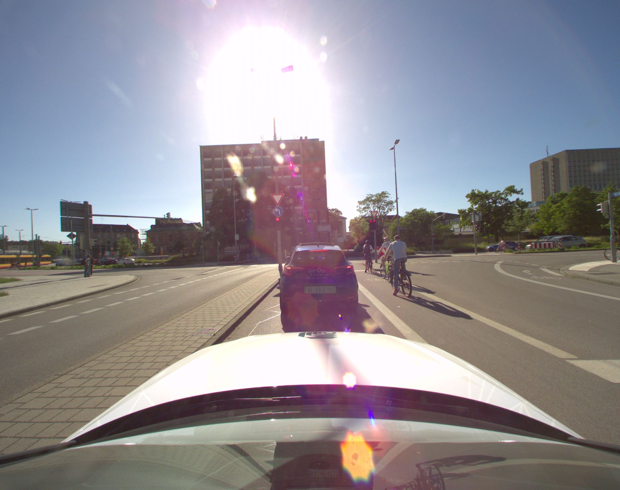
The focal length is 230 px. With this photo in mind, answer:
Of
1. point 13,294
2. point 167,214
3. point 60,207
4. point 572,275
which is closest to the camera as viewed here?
point 572,275

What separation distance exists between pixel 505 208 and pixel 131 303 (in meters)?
53.0

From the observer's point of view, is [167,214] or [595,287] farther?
[167,214]

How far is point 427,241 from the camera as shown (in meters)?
55.3

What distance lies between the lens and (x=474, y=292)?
7.09 metres

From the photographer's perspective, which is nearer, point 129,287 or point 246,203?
point 129,287

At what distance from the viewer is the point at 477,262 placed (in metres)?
14.9

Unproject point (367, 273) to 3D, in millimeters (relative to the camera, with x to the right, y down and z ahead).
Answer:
(2749, 1535, 12008)

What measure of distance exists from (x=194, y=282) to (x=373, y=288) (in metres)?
8.51

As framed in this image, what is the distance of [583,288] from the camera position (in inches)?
284

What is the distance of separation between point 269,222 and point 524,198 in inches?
1967

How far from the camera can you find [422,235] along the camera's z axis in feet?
146

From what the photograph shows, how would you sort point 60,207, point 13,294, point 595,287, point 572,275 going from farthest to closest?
1. point 60,207
2. point 13,294
3. point 572,275
4. point 595,287

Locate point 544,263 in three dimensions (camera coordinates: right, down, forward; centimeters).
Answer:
(1288, 109, 1300)

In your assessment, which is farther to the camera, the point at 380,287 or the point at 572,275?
the point at 572,275

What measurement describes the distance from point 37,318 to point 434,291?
11042mm

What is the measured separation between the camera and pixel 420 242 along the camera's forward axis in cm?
5399

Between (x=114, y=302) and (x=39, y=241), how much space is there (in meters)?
73.8

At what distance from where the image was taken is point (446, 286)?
8105 mm

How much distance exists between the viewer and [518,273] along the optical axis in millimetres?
10553

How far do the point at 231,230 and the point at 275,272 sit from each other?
40.1m

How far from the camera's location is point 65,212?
18.3 metres

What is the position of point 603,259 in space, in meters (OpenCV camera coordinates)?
(15.64, 0.86, 12.55)
